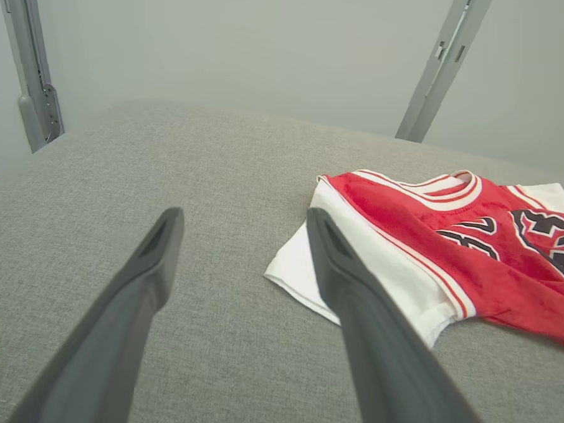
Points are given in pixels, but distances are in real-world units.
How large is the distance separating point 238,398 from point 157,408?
0.159 feet

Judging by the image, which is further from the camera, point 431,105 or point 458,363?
point 431,105

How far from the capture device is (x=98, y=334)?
0.190 ft

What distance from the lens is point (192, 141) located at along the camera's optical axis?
0.380 m

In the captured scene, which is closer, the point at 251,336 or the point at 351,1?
the point at 251,336

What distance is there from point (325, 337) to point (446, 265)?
0.114m

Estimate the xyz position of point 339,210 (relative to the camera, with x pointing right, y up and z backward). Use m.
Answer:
(0.048, 0.001, -0.274)

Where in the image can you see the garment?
(463,236)

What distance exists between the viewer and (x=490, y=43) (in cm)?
73.3

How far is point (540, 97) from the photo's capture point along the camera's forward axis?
2.616 ft

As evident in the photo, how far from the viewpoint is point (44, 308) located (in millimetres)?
185

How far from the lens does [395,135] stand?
0.861 metres

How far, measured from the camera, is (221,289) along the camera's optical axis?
0.225 m

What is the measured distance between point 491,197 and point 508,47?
57.8 centimetres

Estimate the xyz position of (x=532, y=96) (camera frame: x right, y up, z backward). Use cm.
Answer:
(59.9, 27.7, -79.8)

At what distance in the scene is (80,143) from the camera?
345mm

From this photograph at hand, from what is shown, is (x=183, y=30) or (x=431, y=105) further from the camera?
(x=431, y=105)

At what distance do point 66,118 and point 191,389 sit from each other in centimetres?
96.7
